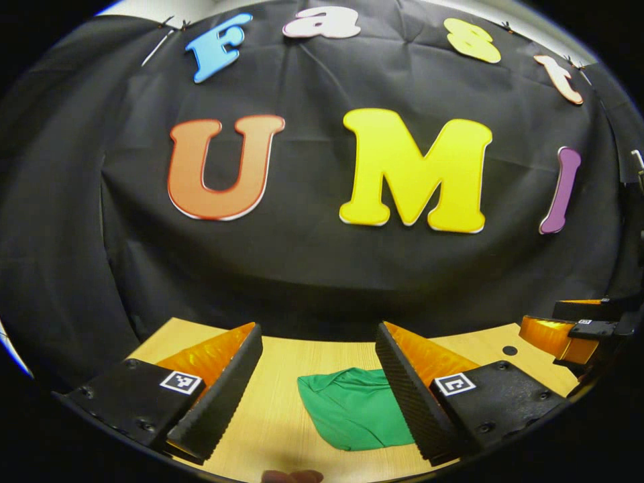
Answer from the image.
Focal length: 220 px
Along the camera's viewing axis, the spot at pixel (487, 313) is 16.0 inches out.
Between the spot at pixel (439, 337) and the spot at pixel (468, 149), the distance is 19.8 inches.
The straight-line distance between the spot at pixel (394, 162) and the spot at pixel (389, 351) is 14.0 inches.
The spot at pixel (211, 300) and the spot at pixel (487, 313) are 27.7 inches apart.
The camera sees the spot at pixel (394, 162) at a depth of 13.9 inches.
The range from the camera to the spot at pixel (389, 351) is 4.3 inches.
